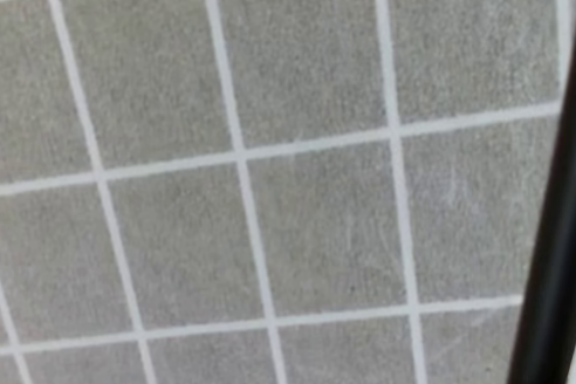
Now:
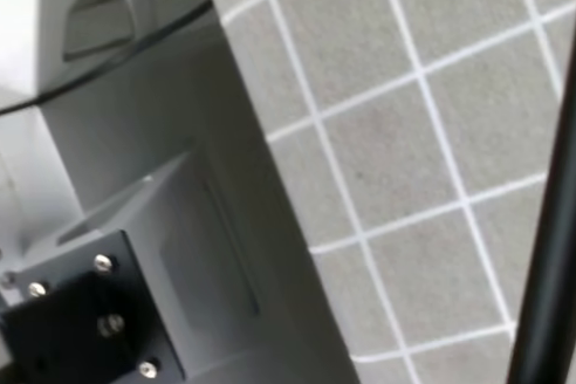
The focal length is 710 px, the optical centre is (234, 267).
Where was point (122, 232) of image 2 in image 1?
out of view
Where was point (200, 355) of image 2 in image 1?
out of view
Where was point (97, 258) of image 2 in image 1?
out of view
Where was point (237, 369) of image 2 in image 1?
out of view
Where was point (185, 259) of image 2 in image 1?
out of view
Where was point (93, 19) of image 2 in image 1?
out of view
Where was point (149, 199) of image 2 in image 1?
out of view
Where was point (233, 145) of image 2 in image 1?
out of view
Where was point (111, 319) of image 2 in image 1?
out of view
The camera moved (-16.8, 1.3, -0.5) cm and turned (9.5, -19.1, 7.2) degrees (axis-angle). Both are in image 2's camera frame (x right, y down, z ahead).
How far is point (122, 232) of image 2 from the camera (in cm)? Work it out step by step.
Same point in image 1: out of view, so can't triangulate
Estimated depth ~ 31.0 cm
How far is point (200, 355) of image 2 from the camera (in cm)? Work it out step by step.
Same point in image 1: out of view, so can't triangulate
Estimated depth ~ 34.5 cm
